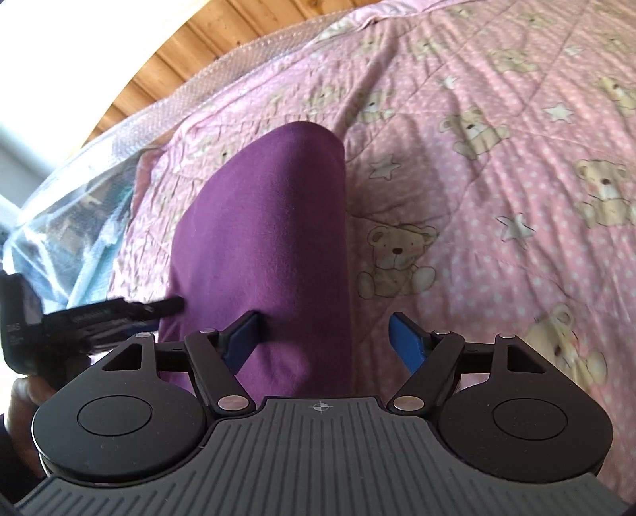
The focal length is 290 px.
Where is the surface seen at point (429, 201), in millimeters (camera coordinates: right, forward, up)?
(76, 204, 34)

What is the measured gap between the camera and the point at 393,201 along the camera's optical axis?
0.725 ft

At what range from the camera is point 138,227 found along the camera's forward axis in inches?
20.29

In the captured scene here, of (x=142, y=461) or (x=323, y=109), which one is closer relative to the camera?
(x=142, y=461)

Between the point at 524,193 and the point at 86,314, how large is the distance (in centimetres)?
33.5

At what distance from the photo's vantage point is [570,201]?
14.4 centimetres

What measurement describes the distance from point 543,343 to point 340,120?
275 millimetres

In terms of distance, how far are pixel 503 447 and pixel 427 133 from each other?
245 millimetres

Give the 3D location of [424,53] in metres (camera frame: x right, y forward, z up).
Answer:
(0.124, 0.292, 0.239)

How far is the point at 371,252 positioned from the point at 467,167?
0.321ft

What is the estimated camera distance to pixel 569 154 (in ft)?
0.505

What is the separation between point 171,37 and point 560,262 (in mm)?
653

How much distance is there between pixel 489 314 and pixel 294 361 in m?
0.111

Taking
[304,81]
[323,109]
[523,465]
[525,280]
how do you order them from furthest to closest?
[304,81] > [323,109] > [525,280] > [523,465]

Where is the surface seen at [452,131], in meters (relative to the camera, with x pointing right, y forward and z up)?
(0.109, 0.220, 0.099)

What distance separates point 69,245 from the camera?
586mm

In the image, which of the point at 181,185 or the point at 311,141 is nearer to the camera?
the point at 311,141

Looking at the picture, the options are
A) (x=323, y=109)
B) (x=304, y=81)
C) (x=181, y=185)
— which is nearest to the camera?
(x=323, y=109)

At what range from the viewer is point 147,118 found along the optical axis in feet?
1.493

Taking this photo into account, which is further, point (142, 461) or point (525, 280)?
point (525, 280)

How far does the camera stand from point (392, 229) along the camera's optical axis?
210 mm

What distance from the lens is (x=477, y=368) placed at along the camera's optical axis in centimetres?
7.9

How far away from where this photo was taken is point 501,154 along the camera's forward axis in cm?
18.7
